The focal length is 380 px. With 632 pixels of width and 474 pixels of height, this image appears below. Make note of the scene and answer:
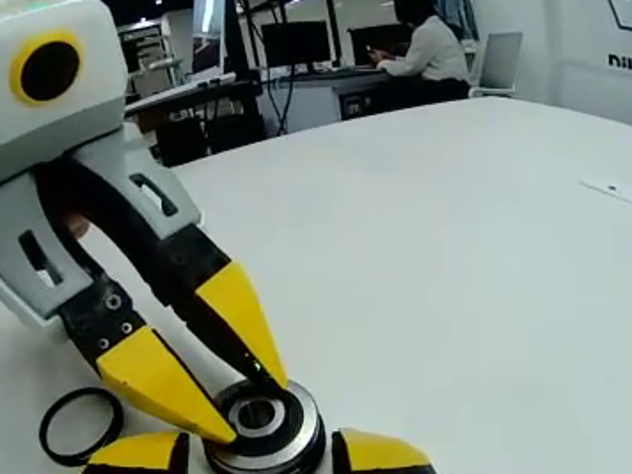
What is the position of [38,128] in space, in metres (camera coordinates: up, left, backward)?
(0.040, 0.094, -0.101)

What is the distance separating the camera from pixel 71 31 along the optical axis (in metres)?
0.094

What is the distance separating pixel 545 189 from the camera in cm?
32.4

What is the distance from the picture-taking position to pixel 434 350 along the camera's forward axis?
0.162 metres

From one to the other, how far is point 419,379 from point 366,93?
2106mm

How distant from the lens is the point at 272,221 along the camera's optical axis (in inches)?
12.21

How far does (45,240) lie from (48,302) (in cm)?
2.4

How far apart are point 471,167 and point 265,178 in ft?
0.766

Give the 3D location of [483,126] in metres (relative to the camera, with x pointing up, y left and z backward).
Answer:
(0.184, -0.288, -0.572)

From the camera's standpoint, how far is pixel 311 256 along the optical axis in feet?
0.824

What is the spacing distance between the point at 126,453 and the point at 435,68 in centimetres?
212.5

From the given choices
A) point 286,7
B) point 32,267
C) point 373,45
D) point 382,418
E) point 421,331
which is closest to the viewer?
point 32,267

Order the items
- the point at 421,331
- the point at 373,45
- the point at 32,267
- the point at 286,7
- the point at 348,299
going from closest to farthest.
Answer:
the point at 32,267 < the point at 421,331 < the point at 348,299 < the point at 373,45 < the point at 286,7

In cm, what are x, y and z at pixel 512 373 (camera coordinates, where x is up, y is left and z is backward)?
(-5.7, -8.9, -14.1)

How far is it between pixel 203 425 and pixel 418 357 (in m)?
0.099

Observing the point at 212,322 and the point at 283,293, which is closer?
the point at 212,322

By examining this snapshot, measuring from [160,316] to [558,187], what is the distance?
0.376 metres

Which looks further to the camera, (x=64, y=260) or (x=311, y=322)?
(x=311, y=322)

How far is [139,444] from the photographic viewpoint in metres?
0.083

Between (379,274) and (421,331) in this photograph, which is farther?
(379,274)

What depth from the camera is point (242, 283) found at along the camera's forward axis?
0.443ft

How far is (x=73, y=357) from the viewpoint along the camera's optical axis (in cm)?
17.0

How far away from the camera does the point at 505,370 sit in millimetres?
144
